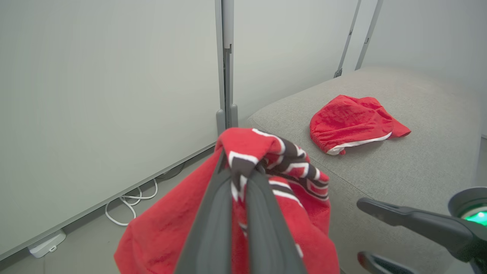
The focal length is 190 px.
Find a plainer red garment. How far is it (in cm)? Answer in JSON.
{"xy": [352, 123], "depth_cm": 41.0}
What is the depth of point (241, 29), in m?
0.69
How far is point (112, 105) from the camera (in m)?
0.51
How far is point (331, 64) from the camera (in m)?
1.32
